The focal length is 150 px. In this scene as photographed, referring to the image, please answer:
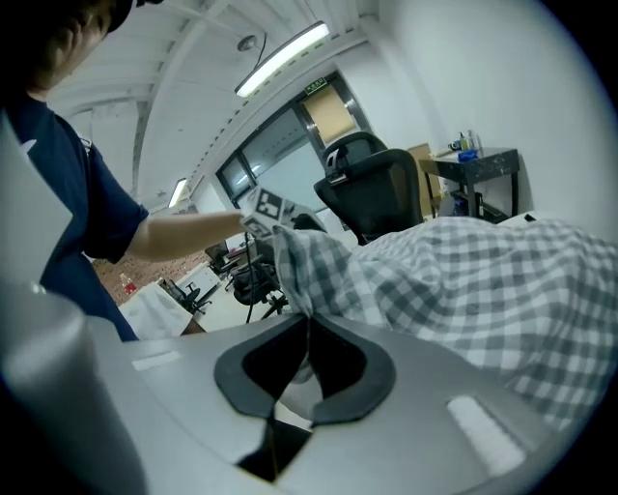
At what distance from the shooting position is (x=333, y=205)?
78.1cm

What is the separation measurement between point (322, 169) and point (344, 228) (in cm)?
119.5

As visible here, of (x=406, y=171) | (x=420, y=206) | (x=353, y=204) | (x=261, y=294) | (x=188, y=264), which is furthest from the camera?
(x=188, y=264)

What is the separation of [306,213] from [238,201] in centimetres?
378.3

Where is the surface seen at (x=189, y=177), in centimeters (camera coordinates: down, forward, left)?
(-166.9, 295.8, 313.1)

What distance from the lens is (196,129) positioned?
5.539ft

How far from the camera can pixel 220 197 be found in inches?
127.60

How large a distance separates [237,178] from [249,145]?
0.874m

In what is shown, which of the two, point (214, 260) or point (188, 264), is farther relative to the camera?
point (188, 264)

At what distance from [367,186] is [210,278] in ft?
13.581

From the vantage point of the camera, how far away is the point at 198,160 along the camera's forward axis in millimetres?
2599

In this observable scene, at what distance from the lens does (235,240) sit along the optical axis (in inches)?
142.02

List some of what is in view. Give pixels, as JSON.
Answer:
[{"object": "cloth", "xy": [310, 260]}]

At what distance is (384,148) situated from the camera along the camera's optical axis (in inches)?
17.71

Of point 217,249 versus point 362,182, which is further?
point 217,249

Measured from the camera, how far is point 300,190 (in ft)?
9.169

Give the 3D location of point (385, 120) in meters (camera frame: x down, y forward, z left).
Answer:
(-1.634, 1.491, -1.016)

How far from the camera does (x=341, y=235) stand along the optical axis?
264.1 centimetres
